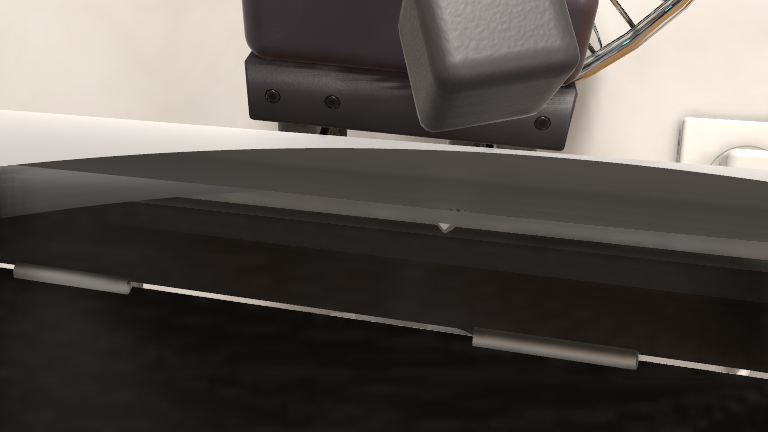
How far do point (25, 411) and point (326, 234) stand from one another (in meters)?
0.105

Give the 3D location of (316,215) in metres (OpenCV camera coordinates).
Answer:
(-0.018, 0.000, 0.174)

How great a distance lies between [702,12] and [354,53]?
1.205 ft

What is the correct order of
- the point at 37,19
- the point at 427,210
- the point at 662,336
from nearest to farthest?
the point at 427,210
the point at 662,336
the point at 37,19

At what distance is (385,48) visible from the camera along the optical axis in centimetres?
18.2

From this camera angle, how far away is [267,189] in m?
0.090

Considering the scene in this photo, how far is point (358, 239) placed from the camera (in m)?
0.177

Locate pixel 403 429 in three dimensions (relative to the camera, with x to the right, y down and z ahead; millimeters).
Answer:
(5, 55, 171)

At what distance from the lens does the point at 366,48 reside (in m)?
0.183

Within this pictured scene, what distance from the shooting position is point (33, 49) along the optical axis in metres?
0.583

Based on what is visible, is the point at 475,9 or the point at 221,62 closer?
the point at 475,9

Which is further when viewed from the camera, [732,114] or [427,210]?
[732,114]

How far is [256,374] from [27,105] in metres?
0.506

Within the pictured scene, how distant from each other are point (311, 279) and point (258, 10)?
0.243 feet

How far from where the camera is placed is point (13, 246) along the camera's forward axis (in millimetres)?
204

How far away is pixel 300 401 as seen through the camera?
17.8 centimetres

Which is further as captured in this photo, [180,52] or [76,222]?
[180,52]

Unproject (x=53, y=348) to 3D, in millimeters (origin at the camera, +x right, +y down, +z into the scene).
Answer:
(-98, 39, 197)

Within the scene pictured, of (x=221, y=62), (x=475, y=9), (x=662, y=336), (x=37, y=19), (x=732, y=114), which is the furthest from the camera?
(x=37, y=19)

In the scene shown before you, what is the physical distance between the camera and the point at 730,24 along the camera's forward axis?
17.83 inches

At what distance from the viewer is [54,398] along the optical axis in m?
0.194

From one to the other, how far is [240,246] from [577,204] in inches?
5.95

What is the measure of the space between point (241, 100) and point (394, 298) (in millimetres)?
395
